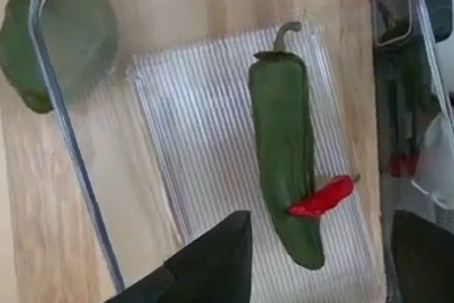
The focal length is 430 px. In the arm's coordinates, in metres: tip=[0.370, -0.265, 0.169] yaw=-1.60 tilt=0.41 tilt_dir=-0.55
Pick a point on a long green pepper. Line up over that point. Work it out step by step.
Long green pepper: pixel (286, 155)
Going straight down, the gripper lands at: (245, 189)
Offset right in the image: about 0.019 m
Offset up in the image: about 0.022 m
Image right, in the arm's axes = (cos(yaw), sin(yaw)) = (cos(-1.60), sin(-1.60)) = (-0.029, -1.000)
Image up, in the arm's axes = (-sin(yaw), cos(yaw)) = (1.000, -0.029)
Move = offset right * image right + offset up * image up = 0.019 * (-0.029, -1.000) + 0.022 * (1.000, -0.029) = (0.021, -0.020) m
Target = tip + move = (0.370, -0.265) + (0.021, -0.020) = (0.391, -0.285) m
Length of the move = sqrt(0.021^2 + (-0.020)^2) = 0.029 m
Lined up before the move (within 0.02 m)? 0.029 >= 0.02, so no
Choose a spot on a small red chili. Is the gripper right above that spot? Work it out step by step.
Small red chili: pixel (322, 197)
Going straight down, the gripper lands at: (245, 189)
Offset right in the image: about 0.041 m
Offset up in the image: about -0.003 m
Image right, in the arm's axes = (cos(yaw), sin(yaw)) = (cos(-1.60), sin(-1.60)) = (-0.029, -1.000)
Image up, in the arm's axes = (-sin(yaw), cos(yaw)) = (1.000, -0.029)
Move = offset right * image right + offset up * image up = 0.041 * (-0.029, -1.000) + (-0.003) * (1.000, -0.029) = (-0.004, -0.041) m
Target = tip + move = (0.370, -0.265) + (-0.004, -0.041) = (0.366, -0.306) m
Length of the move = sqrt((-0.004)^2 + (-0.041)^2) = 0.041 m
Lined up (within 0.02 m)? 0.041 >= 0.02, so no
